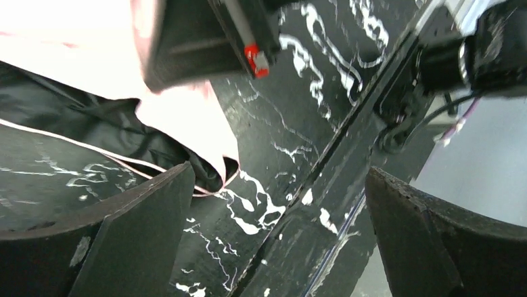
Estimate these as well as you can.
Input: Would tapping the black fabric at (47, 106) from the right move it closer to the middle of the image?
Output: no
Input: If the camera rolled a full turn around its lens axis, which side of the image would the pink fabric at (78, 17) be on, left or right?
Output: left
